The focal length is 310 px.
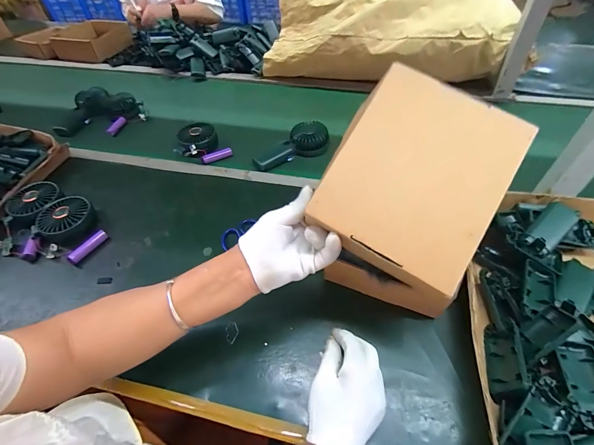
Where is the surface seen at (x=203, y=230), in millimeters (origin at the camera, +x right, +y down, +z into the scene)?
(-173, 15, 574)

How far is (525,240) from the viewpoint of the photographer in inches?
17.77

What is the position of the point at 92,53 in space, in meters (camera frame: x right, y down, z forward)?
(-0.677, -0.559, 1.027)

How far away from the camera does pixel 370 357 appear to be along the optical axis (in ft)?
1.176

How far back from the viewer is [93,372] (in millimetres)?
337

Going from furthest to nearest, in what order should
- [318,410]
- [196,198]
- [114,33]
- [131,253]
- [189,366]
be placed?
1. [114,33]
2. [196,198]
3. [131,253]
4. [189,366]
5. [318,410]

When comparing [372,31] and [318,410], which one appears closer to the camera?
[318,410]

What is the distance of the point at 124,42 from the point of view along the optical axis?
3.501 feet

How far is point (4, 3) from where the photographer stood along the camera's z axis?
55.66 inches

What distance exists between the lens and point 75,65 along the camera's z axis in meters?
1.033

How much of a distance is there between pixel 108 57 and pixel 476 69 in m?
1.145

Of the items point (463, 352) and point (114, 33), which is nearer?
point (463, 352)

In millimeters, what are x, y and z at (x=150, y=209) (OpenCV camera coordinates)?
(-287, -25, 611)

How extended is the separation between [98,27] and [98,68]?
0.223 metres

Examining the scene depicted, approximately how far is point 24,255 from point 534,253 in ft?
2.645

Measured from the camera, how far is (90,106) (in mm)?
812

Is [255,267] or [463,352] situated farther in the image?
[463,352]

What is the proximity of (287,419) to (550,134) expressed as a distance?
890 mm

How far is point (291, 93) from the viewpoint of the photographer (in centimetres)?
90.7

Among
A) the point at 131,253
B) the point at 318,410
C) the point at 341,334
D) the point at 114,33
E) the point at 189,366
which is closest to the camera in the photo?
the point at 318,410

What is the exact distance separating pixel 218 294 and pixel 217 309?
0.064 feet

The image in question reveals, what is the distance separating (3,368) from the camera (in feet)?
0.868

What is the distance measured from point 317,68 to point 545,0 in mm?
520
